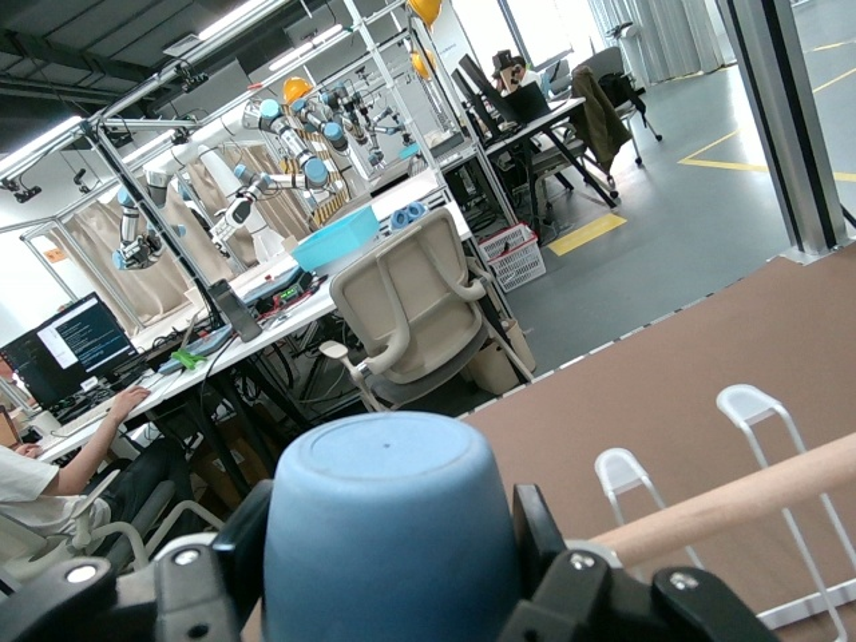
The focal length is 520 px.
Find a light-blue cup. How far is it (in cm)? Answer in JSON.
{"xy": [391, 542], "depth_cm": 10.2}
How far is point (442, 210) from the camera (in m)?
1.480
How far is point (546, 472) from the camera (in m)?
0.484
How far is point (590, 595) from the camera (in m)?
0.099
